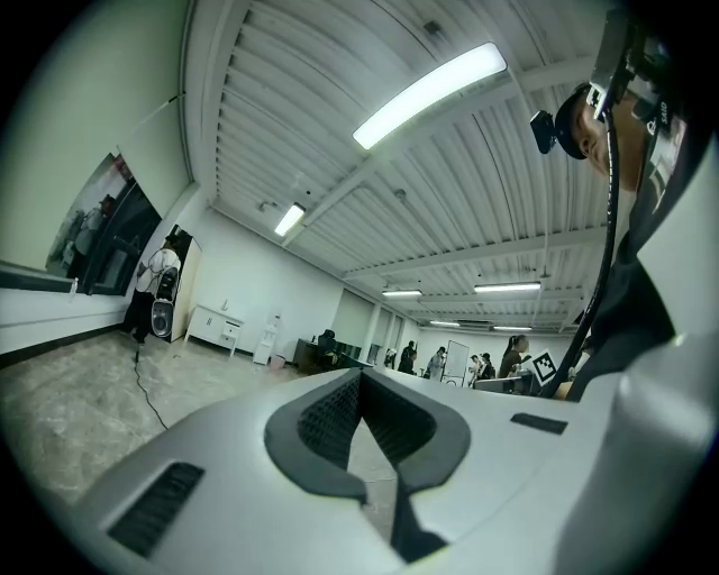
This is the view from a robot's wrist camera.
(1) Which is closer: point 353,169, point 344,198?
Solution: Point 353,169.
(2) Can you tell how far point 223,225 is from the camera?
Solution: 10.6 feet.
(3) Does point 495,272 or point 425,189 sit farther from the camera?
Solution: Point 495,272.
